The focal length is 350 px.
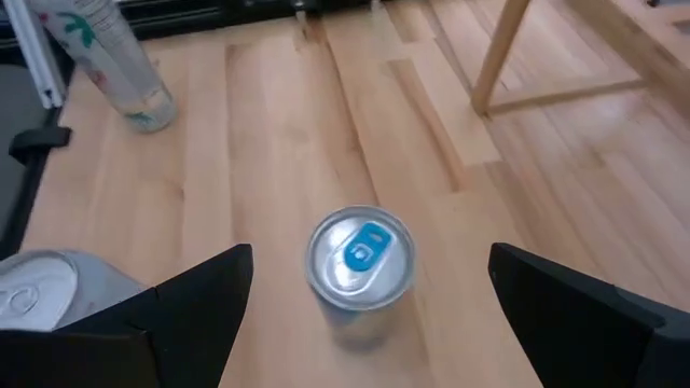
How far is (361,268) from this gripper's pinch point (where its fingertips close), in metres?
0.050

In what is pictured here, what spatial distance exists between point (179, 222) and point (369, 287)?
0.240 metres

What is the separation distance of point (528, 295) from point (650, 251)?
29.9cm

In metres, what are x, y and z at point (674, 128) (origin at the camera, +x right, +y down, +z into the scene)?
(0.349, -0.071, 0.362)

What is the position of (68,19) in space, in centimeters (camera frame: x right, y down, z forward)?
(-21.8, -14.1, 27.4)

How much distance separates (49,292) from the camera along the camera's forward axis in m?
0.172

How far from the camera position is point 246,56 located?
0.454 metres

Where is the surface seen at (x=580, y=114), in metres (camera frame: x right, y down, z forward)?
(0.261, -0.089, 0.377)

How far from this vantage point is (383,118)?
0.386 metres

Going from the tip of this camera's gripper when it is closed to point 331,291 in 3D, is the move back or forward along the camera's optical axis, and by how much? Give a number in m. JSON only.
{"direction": "forward", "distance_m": 0.043}

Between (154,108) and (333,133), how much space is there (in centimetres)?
19.2

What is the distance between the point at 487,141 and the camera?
363mm

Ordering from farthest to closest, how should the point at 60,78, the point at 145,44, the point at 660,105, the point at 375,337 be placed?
1. the point at 145,44
2. the point at 60,78
3. the point at 660,105
4. the point at 375,337

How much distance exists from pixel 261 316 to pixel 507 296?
224 mm

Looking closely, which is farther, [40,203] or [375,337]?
[40,203]

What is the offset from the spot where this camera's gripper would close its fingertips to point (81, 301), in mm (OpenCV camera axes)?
(-143, 35, 66)

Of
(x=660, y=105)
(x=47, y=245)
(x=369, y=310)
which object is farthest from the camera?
(x=660, y=105)

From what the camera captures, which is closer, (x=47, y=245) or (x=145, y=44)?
(x=47, y=245)

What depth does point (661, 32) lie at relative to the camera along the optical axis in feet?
0.602

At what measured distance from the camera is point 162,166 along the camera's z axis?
0.363m

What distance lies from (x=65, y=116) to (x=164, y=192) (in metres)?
0.186

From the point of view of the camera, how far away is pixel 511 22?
301 mm

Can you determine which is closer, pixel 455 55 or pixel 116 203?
pixel 116 203

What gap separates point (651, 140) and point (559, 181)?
0.120 metres

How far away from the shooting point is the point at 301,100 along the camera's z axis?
15.99 inches

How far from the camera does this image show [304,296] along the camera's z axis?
28.5 cm

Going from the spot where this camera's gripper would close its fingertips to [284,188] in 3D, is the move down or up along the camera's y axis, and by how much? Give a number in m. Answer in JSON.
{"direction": "up", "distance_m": 0.027}
